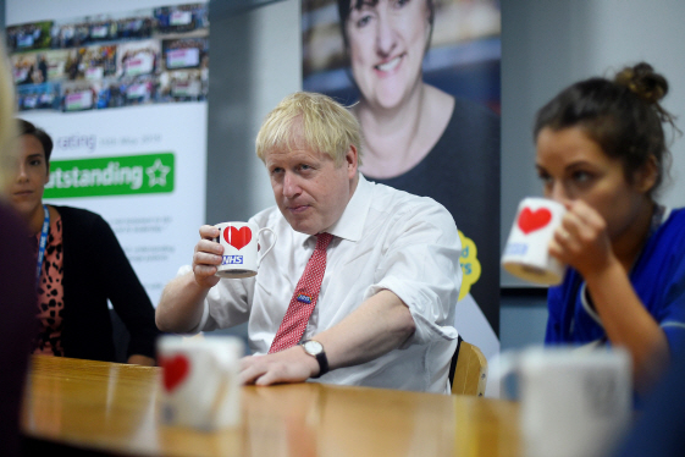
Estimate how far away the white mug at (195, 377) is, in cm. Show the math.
Endpoints: (201, 337), (201, 430)
Physical span ≈ 11.3 cm
Apparent span = 430 - 337 = 93 px
Focal length ≈ 670 px
Distance = focal length * physical span / apparent span = 670 * 11.3 / 93 = 81.4 cm
